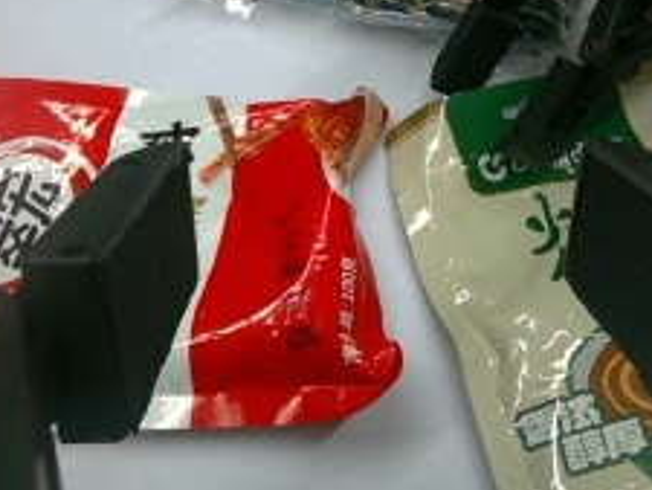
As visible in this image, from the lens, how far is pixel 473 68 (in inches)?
10.30

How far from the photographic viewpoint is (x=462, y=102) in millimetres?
255

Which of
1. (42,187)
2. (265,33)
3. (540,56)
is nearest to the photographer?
(42,187)

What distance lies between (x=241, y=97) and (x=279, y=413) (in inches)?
6.16

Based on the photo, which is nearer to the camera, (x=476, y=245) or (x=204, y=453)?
(x=204, y=453)

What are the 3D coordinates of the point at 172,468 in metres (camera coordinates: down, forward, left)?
(0.065, 0.189, 0.045)

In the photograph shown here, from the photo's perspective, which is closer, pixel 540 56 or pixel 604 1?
pixel 604 1

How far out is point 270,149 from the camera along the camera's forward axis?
9.53 inches

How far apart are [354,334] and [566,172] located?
114mm

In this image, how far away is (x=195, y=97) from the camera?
0.919ft

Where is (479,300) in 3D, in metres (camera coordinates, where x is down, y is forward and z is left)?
(0.019, 0.214, -0.052)

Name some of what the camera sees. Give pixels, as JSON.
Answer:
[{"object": "red snack bag", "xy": [21, 256]}]

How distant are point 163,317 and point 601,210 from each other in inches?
2.73

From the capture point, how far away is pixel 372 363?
184mm

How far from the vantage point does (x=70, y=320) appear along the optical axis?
77mm

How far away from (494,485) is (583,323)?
57mm

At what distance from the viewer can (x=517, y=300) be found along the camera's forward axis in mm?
208

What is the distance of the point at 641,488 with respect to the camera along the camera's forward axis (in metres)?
0.166
